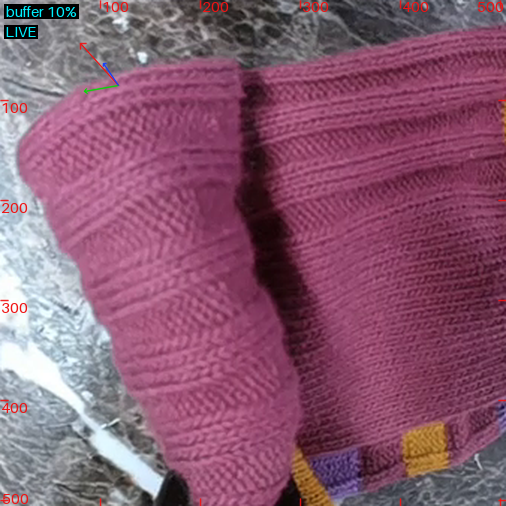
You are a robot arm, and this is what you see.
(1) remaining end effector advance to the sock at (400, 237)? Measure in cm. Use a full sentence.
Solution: Looking down the gripper's axis, the fingertips are behind the sock at (400, 237) by 2.4 cm.
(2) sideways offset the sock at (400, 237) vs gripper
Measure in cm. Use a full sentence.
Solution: The side-to-side move that centers the gripper on the sock at (400, 237) is 3.0 cm to the right.
